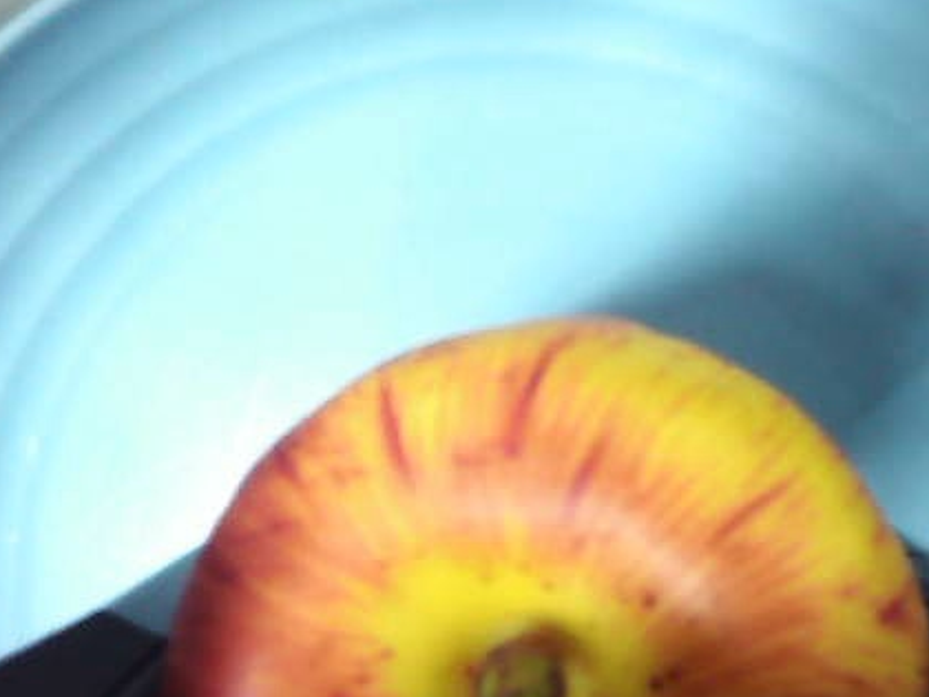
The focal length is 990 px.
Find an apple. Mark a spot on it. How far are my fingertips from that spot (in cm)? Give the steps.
Where the fingertips would meet: pixel (556, 519), depth ≈ 13.4 cm
Apple: pixel (551, 607), depth ≈ 8.1 cm
Ahead = object depth - fingertip depth = 8.1 - 13.4 = -5.3 cm
Right of the fingertips ≈ 0.0 cm
Down from the fingertips ≈ -0.3 cm
Total distance = sqrt(ahead^2 + right^2 + down^2) = sqrt((-5.3)^2 + 0.0^2 + (-0.3)^2) = 5.3 cm
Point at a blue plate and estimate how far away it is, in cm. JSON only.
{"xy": [277, 175], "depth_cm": 14.5}
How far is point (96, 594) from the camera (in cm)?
9.9
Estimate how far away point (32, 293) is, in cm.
14.2
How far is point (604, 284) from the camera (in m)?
0.145
